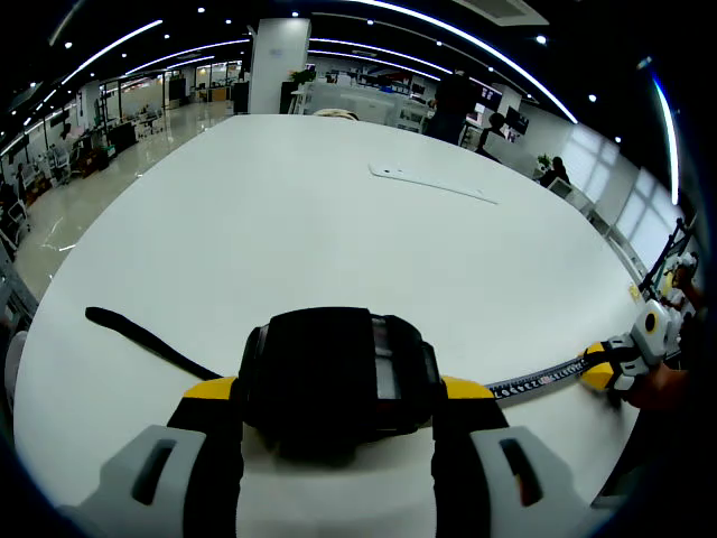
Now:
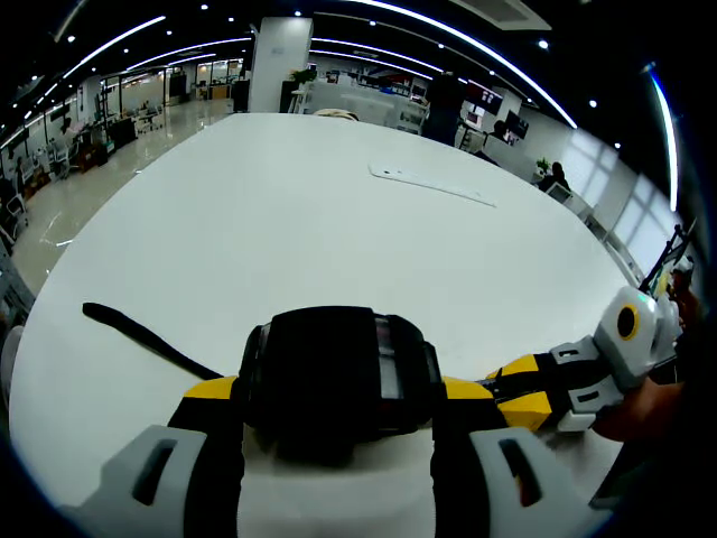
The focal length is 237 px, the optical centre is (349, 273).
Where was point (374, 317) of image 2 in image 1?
[371, 318]
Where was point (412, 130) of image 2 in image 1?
[413, 129]
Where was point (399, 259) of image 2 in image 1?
[400, 258]
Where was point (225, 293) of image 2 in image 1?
[226, 294]
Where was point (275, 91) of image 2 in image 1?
[274, 92]
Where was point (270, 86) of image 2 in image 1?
[270, 87]
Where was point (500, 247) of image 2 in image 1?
[502, 244]
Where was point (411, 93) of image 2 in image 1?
[411, 91]
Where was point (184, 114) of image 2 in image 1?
[184, 117]
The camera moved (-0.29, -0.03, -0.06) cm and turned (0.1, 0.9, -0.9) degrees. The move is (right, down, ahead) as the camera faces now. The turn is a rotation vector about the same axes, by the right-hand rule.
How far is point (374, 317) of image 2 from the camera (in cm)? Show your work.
In image 1: (371, 318)
Lens distortion: small
Corrected for the turn = (371, 318) rotated by (-0.1, -0.9, 0.9) degrees = (367, 319)
Disparity in x = 367 - 374 = -7 px, too small to triangulate
Depth ≈ 8.2 cm
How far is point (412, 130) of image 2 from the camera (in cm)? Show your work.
In image 1: (413, 129)
Lens distortion: too large to triangulate
Depth ≈ 260.1 cm
